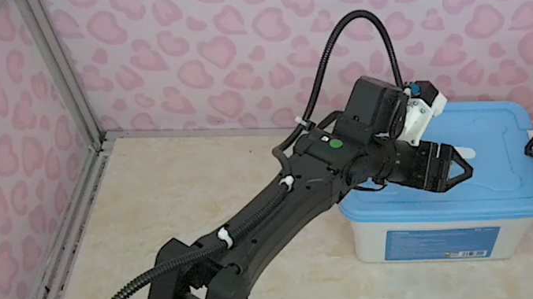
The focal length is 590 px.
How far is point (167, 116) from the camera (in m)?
1.24
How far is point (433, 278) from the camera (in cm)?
100.8
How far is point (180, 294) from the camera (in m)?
0.59
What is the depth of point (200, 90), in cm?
118.0
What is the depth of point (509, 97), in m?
1.21
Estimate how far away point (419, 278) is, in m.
1.00
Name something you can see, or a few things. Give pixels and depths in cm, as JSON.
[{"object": "white plastic storage bin", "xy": [480, 240], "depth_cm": 95.6}]
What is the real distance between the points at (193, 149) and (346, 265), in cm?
42.1
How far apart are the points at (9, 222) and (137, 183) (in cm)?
23.9
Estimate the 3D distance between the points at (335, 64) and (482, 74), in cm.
29.2
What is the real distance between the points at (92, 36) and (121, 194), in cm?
29.9
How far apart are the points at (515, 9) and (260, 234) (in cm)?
70.8
